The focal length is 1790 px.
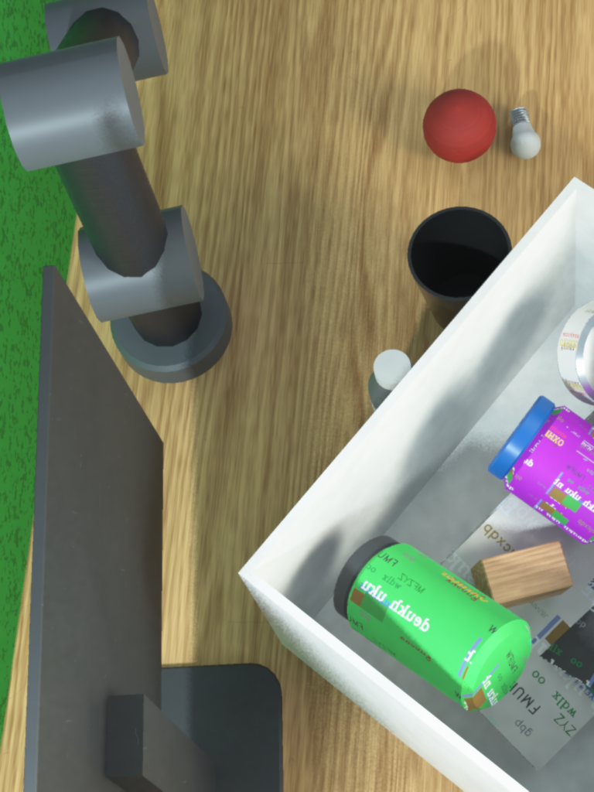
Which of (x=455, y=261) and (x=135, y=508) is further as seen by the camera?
(x=455, y=261)

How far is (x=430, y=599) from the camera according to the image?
1.309m

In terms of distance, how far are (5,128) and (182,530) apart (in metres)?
0.662

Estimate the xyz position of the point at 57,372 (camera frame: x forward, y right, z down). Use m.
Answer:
(1.149, -0.154, -0.015)

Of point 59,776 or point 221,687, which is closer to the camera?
point 59,776

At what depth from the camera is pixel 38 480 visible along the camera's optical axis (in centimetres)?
110.6

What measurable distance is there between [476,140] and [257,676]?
0.510 metres

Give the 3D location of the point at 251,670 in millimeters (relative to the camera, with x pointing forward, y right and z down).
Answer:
(1487, -38, 228)

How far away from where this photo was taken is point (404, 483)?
1.477 metres

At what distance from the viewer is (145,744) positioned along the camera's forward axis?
1.207m

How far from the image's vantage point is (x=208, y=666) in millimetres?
1494

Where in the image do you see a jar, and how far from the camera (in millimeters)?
[433,622], 1299 millimeters

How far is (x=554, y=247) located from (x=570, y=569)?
0.255 metres

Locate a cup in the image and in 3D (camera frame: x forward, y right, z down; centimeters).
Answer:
(455, 257), at (157.4, 14.0, -12.1)

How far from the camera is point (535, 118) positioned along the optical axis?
5.413 ft

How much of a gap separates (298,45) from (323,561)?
550mm

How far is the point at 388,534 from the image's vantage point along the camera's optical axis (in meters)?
1.520

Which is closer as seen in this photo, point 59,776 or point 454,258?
point 59,776

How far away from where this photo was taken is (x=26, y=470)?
2.122 metres
